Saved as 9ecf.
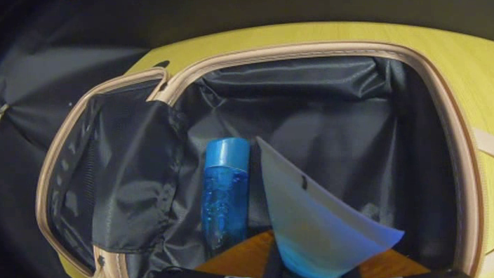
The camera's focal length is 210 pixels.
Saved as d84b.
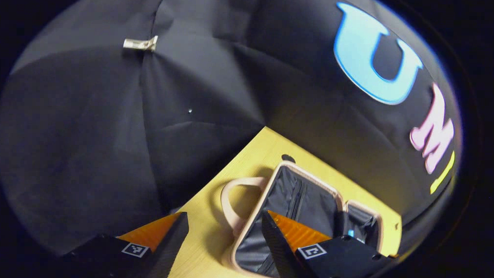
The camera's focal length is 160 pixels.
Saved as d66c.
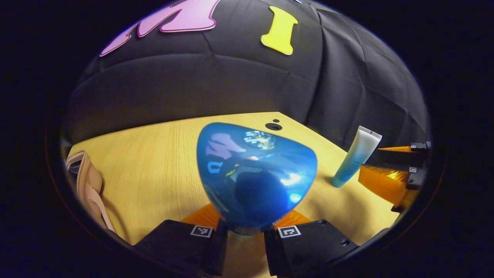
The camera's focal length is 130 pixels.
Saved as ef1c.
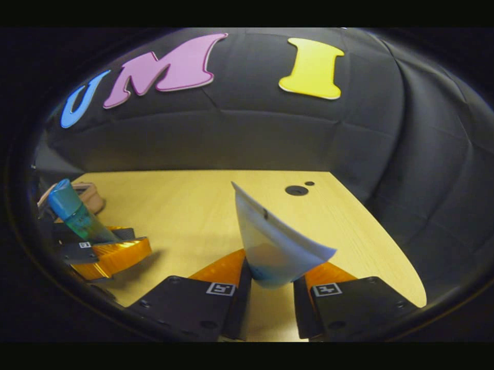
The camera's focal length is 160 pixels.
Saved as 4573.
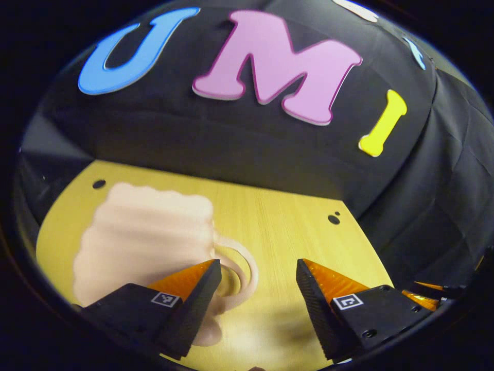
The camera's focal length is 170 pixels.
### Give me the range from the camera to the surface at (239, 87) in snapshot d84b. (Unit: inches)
19.8 inches

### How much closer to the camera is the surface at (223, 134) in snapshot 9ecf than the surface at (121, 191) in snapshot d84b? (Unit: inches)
6.0 inches

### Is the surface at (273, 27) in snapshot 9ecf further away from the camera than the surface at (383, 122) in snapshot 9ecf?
yes

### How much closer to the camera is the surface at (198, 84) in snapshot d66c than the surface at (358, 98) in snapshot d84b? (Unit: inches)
2.2 inches

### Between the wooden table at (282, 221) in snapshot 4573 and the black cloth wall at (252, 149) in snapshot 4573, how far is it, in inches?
10.1 inches

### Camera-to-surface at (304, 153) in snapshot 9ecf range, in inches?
7.1 inches

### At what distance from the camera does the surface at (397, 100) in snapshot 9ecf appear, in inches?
6.4 inches

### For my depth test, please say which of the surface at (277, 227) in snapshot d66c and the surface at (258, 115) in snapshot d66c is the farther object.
the surface at (258, 115) in snapshot d66c

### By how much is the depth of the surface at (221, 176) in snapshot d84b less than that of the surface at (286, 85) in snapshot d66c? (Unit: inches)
3.7 inches

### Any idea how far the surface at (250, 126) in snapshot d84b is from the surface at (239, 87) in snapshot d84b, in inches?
7.7 inches

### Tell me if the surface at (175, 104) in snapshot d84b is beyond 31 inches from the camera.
no

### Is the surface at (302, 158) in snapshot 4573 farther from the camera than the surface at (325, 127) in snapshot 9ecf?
yes

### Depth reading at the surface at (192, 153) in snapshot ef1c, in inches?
18.8 inches

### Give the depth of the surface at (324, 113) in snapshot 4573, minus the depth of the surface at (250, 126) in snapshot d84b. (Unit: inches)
-11.2 inches

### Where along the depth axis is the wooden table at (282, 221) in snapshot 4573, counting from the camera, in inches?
19.1 inches

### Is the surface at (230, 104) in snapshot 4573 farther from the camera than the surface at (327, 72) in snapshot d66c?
no

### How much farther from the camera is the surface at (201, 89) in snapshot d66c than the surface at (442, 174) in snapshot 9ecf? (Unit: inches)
8.4 inches

